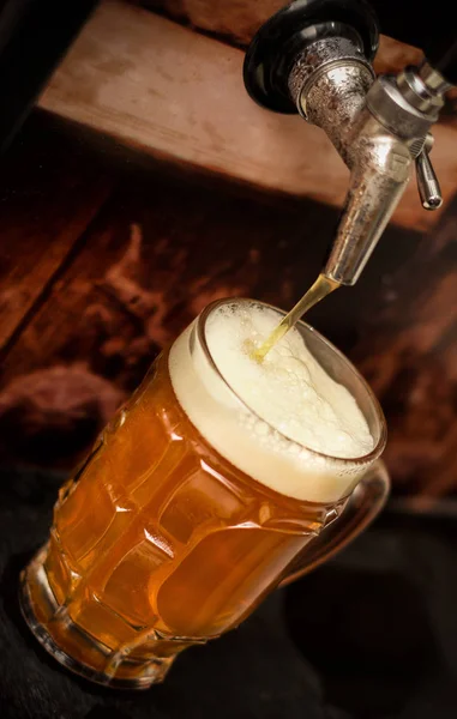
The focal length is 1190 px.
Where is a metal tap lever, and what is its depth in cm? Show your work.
Position in the image: (427, 179)
Endpoints: (427, 136), (431, 209)
Span in pixels = sqrt((431 - 427)^2 + (209 - 136)^2) = 73 px
Real span ≈ 2.6 cm
Distance from the camera = focal length * real span / span in pixels = 1190 * 2.6 / 73 = 42.4 cm
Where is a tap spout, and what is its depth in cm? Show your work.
Position in the image: (367, 195)
Endpoints: (344, 284), (384, 128)
Span in pixels = sqrt((384 - 344)^2 + (284 - 128)^2) = 161 px
Real span ≈ 5.6 cm
Distance from the camera = focal length * real span / span in pixels = 1190 * 5.6 / 161 = 41.4 cm
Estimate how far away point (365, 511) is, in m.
0.525
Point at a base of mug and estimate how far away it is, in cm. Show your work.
Position in the image: (79, 639)
Endpoints: (19, 590), (148, 688)
Span in pixels = sqrt((148 - 19)^2 + (688 - 590)^2) = 162 px
Real span ≈ 6.9 cm
Distance from the camera = focal length * real span / span in pixels = 1190 * 6.9 / 162 = 50.7 cm
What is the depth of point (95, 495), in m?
0.473
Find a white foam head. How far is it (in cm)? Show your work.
Position in the image: (270, 406)
Endpoints: (188, 327), (352, 485)
Span in pixels = sqrt((352 - 188)^2 + (485 - 327)^2) = 228 px
Real span ≈ 8.7 cm
Distance from the camera = focal length * real span / span in pixels = 1190 * 8.7 / 228 = 45.4 cm
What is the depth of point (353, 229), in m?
0.414
